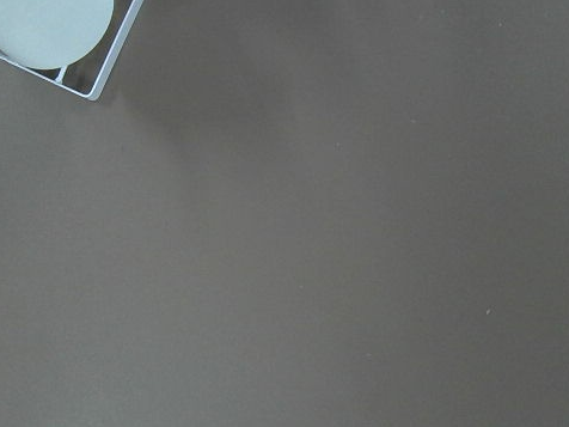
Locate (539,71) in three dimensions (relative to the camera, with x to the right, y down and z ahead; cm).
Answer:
(17.8, -10.0, 39.1)

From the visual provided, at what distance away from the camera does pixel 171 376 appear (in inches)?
15.66

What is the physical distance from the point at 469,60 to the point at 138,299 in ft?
0.95

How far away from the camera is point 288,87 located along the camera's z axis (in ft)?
1.29

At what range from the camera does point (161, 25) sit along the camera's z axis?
39.3 cm

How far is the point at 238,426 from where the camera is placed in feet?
1.31

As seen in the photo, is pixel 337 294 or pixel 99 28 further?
pixel 337 294

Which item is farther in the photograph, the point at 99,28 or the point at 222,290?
the point at 222,290

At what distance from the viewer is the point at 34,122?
39.5 cm

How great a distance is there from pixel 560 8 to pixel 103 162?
33.9 centimetres

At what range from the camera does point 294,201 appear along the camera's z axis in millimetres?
394

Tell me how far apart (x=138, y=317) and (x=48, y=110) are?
161mm

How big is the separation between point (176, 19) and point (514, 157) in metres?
0.26

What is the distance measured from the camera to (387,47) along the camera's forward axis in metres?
0.39

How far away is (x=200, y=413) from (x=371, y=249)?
169mm

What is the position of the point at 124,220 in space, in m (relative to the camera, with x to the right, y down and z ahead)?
(-0.114, 0.005, 0.396)

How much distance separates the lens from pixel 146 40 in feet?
1.29

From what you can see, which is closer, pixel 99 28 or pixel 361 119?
pixel 99 28

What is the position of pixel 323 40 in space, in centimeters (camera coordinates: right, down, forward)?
(2.7, -12.2, 39.2)

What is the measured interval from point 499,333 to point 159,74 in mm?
302

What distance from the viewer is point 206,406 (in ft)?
1.31
